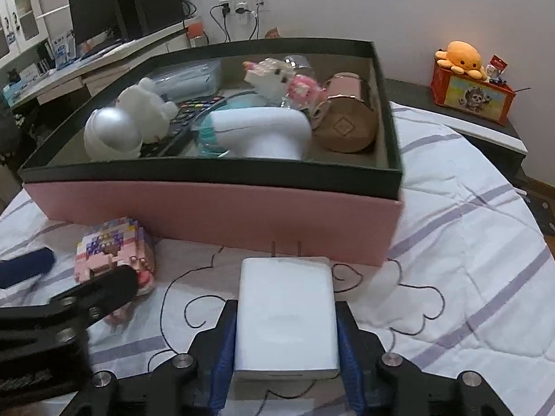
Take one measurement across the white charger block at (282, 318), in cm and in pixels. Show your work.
Real span: about 3.8 cm
Edges: (237, 318), (335, 318)
Span in pixels = 335 - 237 = 98 px
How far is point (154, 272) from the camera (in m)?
0.145
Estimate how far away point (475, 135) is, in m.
0.749
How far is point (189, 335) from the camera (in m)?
0.122
